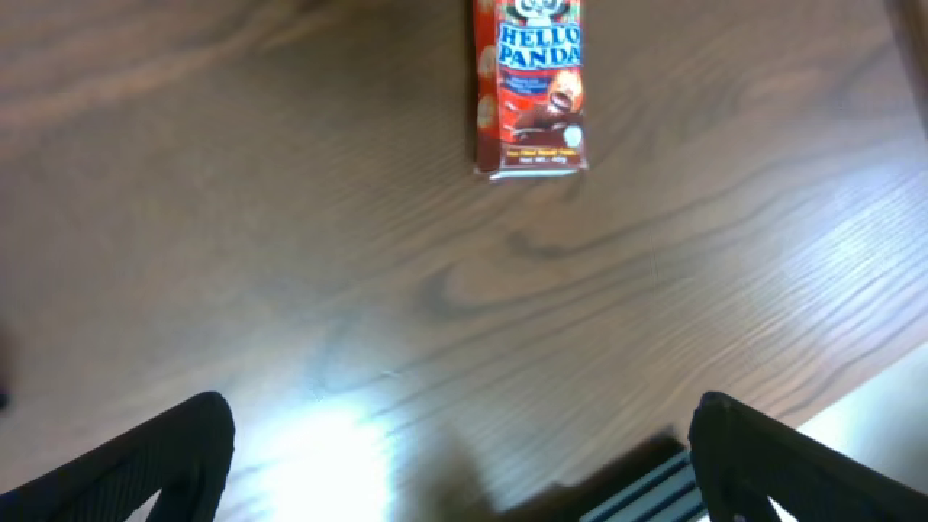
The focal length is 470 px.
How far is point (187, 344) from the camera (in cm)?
29.8
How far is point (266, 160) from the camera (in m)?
0.304
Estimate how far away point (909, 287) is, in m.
0.423
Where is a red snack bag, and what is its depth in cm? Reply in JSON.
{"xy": [527, 29], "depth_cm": 29.1}
